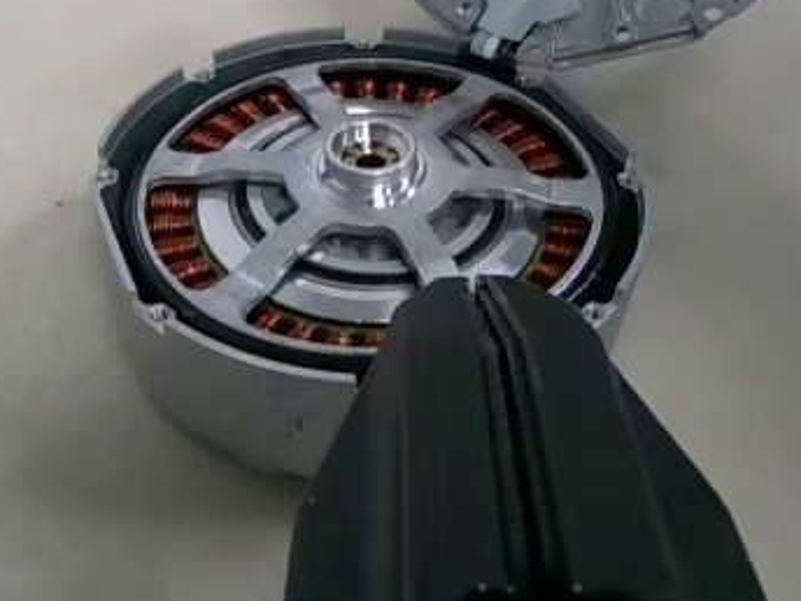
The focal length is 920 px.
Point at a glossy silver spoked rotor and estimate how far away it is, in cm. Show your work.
Pixel: (362, 192)
Edge pixels: (157, 262), (571, 133)
Apparent size = √((571 - 157)² + (262 - 133)²) = 434 px
Physical size ≈ 7.5 cm
Depth = focal length · physical size / apparent size = 920 · 7.5 / 434 = 15.9 cm
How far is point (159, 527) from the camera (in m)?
0.138
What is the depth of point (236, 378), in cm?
12.8
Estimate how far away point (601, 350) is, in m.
0.077
